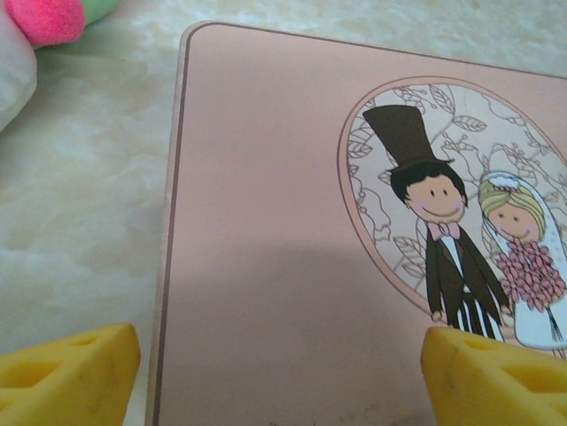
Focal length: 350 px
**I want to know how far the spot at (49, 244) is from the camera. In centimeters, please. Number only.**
17.8

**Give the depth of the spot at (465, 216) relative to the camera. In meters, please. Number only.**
0.133

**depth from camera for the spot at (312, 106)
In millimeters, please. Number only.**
139

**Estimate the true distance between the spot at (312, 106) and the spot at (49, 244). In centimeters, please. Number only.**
14.9

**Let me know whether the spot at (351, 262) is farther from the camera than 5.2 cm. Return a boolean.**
true

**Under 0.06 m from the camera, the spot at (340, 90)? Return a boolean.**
false

